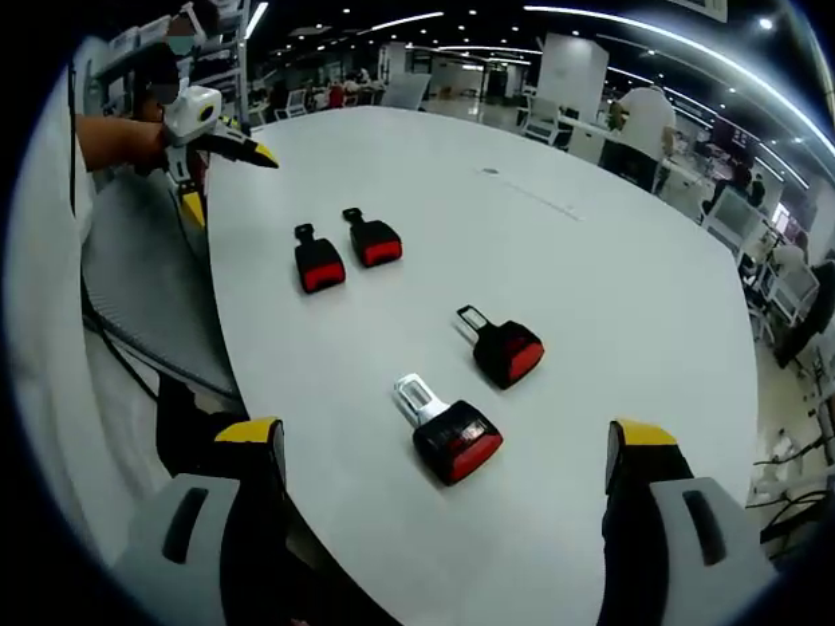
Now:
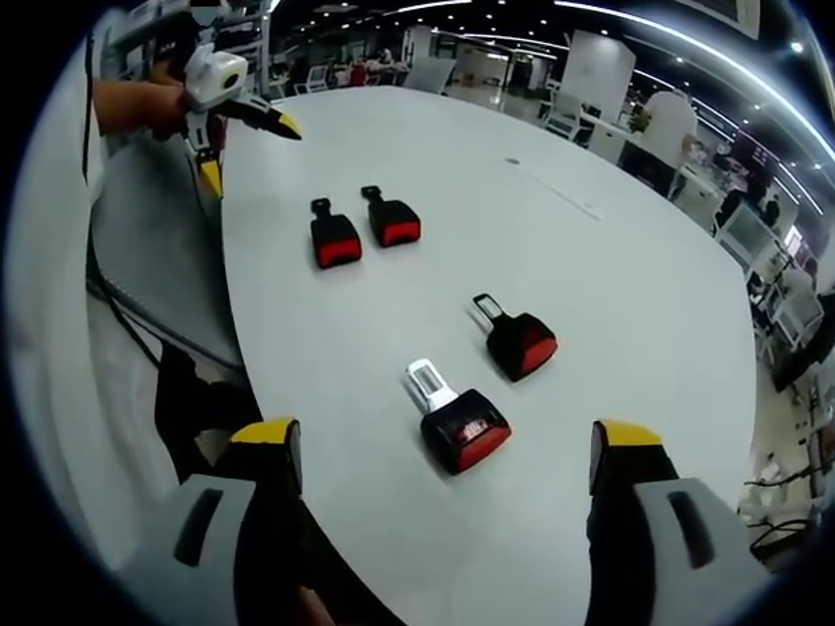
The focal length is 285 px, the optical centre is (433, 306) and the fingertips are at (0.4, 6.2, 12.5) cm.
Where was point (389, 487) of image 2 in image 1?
[386, 500]
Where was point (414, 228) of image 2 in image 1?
[396, 247]
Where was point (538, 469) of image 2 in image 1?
[533, 474]
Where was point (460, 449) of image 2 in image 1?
[452, 460]
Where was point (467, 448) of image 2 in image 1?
[459, 458]
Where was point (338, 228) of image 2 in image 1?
[321, 252]
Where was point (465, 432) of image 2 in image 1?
[457, 442]
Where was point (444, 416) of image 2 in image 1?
[434, 428]
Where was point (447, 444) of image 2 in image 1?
[439, 455]
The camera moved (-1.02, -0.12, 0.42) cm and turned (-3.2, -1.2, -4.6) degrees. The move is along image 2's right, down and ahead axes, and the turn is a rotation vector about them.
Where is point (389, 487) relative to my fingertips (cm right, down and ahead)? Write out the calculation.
Match in image 1: (386, 500)
Lens distortion: too large to triangulate
Depth ≈ 17.0 cm
Right of the camera ≈ -3.1 cm
Down from the camera ≈ 12.7 cm
Offset = (right, down, depth) - fingertips = (-3.1, 12.7, 17.0) - (0.4, 6.2, 12.5) = (-3.5, 6.5, 4.5) cm
Would the fingertips close on that exact spot? no
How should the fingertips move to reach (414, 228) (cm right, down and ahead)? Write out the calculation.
Match in image 1: (396, 247)
Lens distortion: small
Without the rotation = (396, 247) rotated by (3.2, 1.2, 4.6) degrees = (407, 228)
Disparity in x = 407 - 414 = -7 px, too small to triangulate
Depth ≈ 34.0 cm
Right of the camera ≈ -2.3 cm
Down from the camera ≈ -9.6 cm
Offset = (right, down, depth) - fingertips = (-2.3, -9.6, 34.0) - (0.4, 6.2, 12.5) = (-2.7, -15.8, 21.5) cm
Would the fingertips close on that exact spot? no
